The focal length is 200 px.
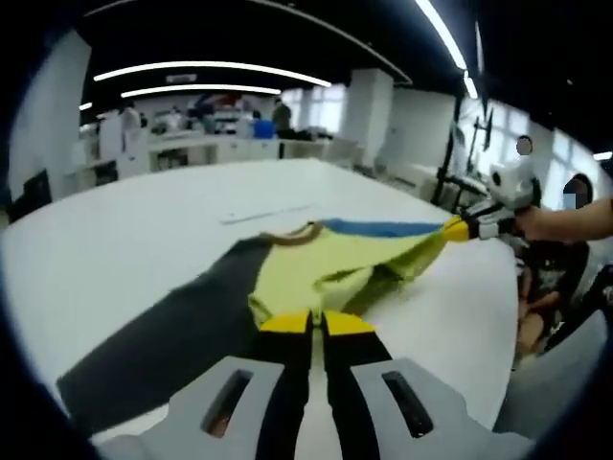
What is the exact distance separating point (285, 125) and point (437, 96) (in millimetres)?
3552

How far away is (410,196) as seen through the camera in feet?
2.604

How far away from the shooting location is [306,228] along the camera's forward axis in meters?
0.413

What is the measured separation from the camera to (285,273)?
0.288 m

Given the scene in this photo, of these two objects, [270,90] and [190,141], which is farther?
[270,90]

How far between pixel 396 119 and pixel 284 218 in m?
4.807

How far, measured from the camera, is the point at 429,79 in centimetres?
309.9

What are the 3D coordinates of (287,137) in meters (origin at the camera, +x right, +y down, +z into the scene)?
(-0.381, -1.233, 2.654)

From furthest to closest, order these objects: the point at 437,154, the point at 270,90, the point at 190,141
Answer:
the point at 270,90 → the point at 437,154 → the point at 190,141

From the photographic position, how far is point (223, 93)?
4568 mm

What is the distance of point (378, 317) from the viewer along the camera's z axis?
9.29 inches

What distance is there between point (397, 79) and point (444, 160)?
14.397 feet

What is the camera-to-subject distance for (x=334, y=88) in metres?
4.486

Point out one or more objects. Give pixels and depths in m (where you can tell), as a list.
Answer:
- white worktop (124, 230)
- yellow-bodied garment (330, 264): 0.322 m

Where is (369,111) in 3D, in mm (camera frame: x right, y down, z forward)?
(1131, -2377, 3677)

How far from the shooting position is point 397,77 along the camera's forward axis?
3541mm

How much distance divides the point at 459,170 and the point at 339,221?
0.771m

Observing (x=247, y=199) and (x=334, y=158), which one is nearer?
(x=247, y=199)
